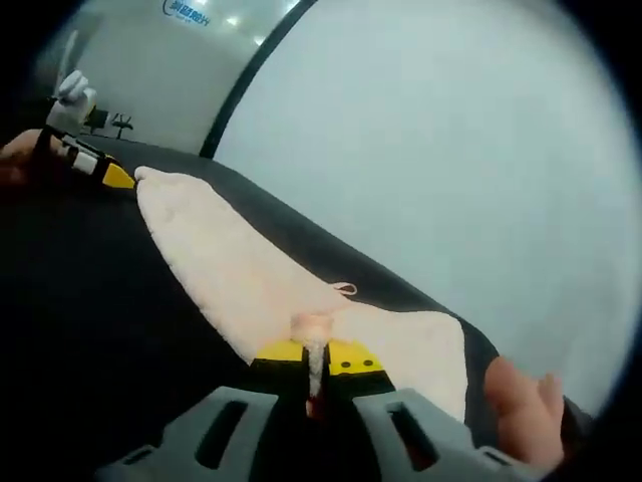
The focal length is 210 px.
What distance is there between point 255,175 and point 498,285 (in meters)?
0.83

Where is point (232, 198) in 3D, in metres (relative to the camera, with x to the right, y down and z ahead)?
(-0.185, -0.088, 0.412)

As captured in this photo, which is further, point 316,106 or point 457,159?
point 316,106

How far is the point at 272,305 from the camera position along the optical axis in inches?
6.94

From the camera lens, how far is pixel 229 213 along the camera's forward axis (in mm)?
317

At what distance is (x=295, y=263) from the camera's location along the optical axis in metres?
0.28

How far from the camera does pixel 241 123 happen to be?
72.6 centimetres

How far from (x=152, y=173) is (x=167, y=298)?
29.4 cm

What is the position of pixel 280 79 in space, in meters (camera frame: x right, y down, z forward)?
(-0.154, -0.621, 0.635)

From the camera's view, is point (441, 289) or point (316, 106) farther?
point (316, 106)

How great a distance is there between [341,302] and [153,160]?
0.53m

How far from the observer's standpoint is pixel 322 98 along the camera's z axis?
0.57m

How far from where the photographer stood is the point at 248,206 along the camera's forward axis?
418 millimetres

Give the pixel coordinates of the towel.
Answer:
(311,326)

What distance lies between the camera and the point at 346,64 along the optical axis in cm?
52.2

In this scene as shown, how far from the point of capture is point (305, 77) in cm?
59.0

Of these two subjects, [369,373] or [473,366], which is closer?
[369,373]

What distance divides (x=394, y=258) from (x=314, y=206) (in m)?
0.27
